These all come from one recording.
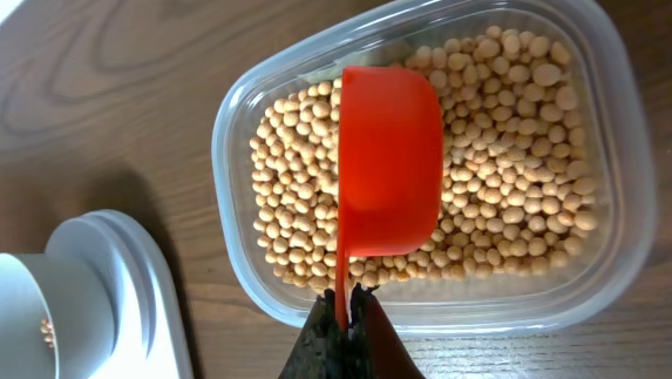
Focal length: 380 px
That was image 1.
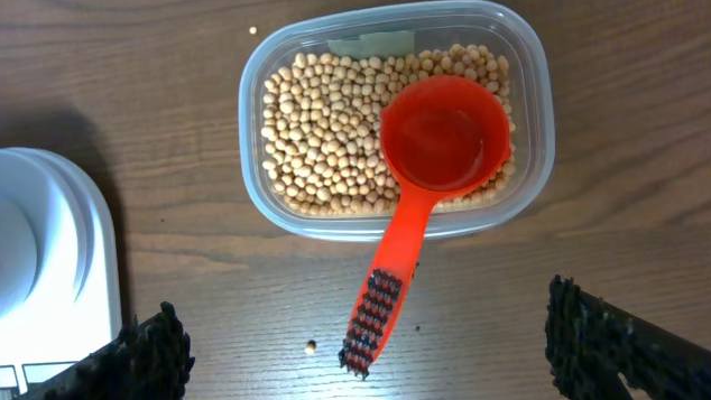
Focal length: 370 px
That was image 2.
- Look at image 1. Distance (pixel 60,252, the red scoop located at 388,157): 0.332 metres.
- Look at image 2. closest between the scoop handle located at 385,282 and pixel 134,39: The scoop handle located at 385,282.
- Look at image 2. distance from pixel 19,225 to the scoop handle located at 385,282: 0.245 metres.
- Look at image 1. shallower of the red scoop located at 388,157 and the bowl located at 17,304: The red scoop.
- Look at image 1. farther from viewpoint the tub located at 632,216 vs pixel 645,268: Pixel 645,268.
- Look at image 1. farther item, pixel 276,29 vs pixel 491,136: Pixel 276,29.
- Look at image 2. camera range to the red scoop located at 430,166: 0.192 metres.
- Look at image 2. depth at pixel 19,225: 0.236 metres.
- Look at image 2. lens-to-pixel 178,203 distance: 0.276 metres.
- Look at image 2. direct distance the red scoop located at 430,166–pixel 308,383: 0.179 metres.
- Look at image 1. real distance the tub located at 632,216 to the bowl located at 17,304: 0.413 metres.
